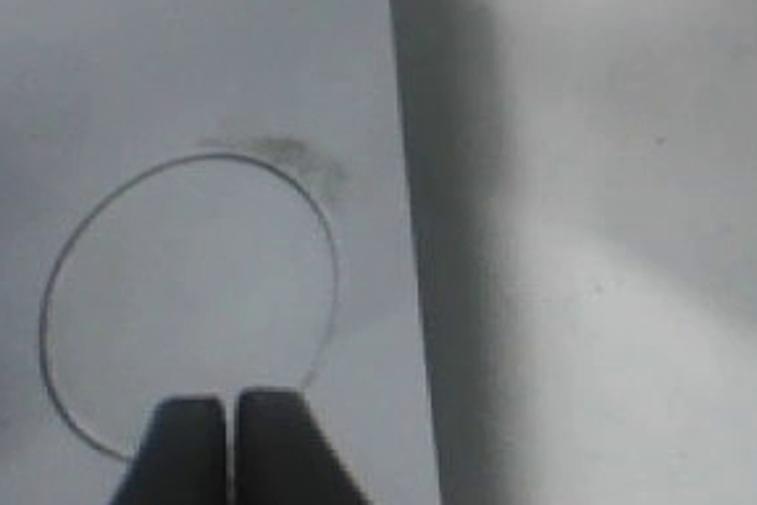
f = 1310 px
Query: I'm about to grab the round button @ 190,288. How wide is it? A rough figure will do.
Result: In reality, the round button @ 190,288 is 3 centimetres wide.
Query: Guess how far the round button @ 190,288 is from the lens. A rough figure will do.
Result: The distance between the lens and the round button @ 190,288 is 14 centimetres.
